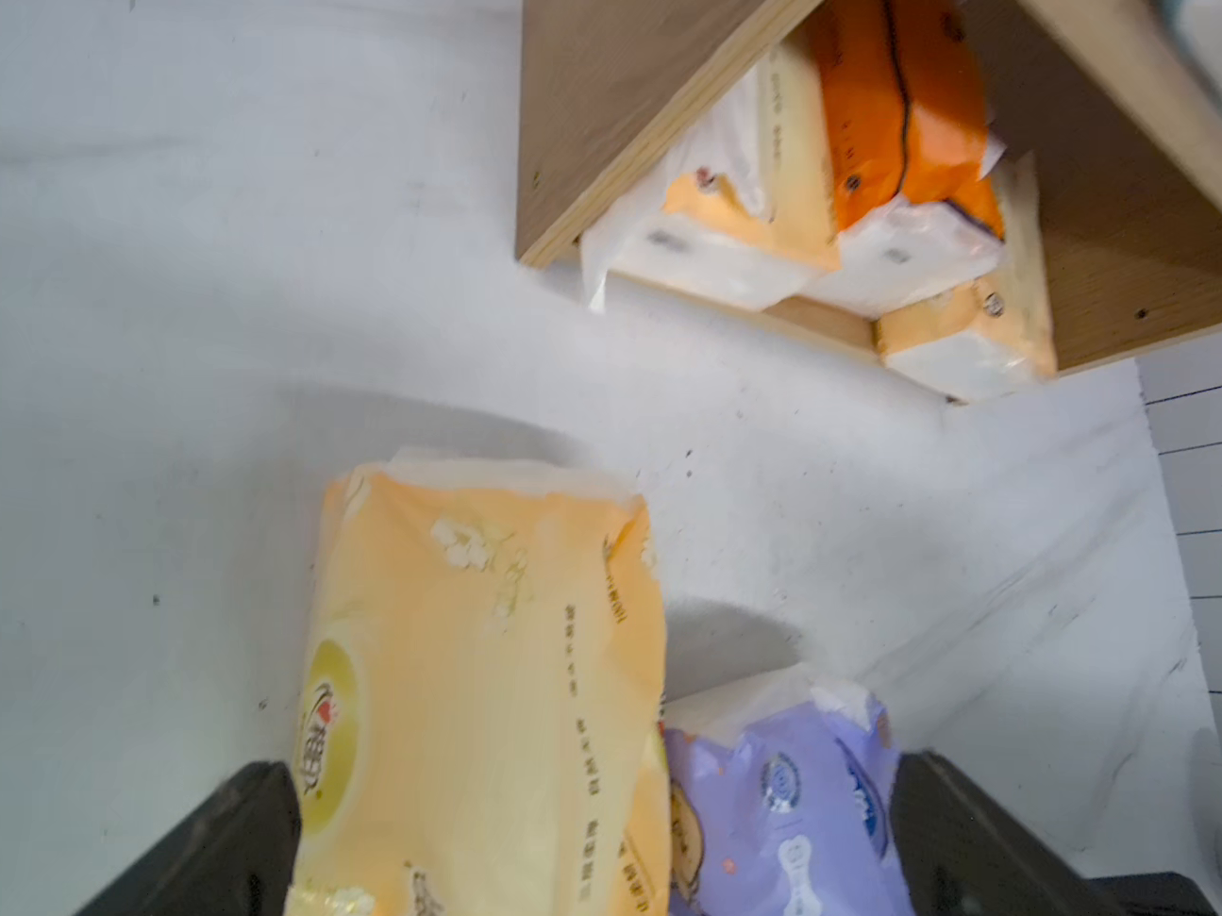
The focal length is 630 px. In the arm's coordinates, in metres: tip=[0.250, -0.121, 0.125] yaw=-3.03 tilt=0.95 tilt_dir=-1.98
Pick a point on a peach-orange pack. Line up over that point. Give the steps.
Peach-orange pack: at (481, 715)
Spot straight below the gripper: (415, 733)
Gap right in the image ≈ 0.015 m
Gap up in the image ≈ 0.003 m
Image right, in the arm's axes = (cos(yaw), sin(yaw)) = (cos(-3.03), sin(-3.03)) = (-0.994, -0.111)
Image up, in the arm's axes = (-sin(yaw), cos(yaw)) = (0.111, -0.994)
Move = gap right × image right + gap up × image up = 0.015 × (-0.994, -0.111) + 0.003 × (0.111, -0.994) = (-0.015, -0.005) m
Target = tip + move = (0.250, -0.121) + (-0.015, -0.005) = (0.235, -0.126) m
Distance to move = √((-0.015)² + (-0.005)²) = 0.016 m
Lined up already (within 0.02 m)? 0.016 < 0.02, so yes
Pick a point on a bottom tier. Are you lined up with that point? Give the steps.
Bottom tier: at (1150, 242)
Spot straight below the gripper: (415, 733)
Gap right in the image ≈ 0.350 m
Gap up in the image ≈ 0.200 m
Image right, in the arm's axes = (cos(yaw), sin(yaw)) = (cos(-3.03), sin(-3.03)) = (-0.994, -0.111)
Image up, in the arm's axes = (-sin(yaw), cos(yaw)) = (0.111, -0.994)
Move = gap right × image right + gap up × image up = 0.350 × (-0.994, -0.111) + 0.200 × (0.111, -0.994) = (-0.326, -0.238) m
Target = tip + move = (0.250, -0.121) + (-0.326, -0.238) = (-0.076, -0.359) m
Distance to move = √((-0.326)² + (-0.238)²) = 0.404 m
Lined up (within 0.02 m)? 0.404 ≥ 0.02, so no
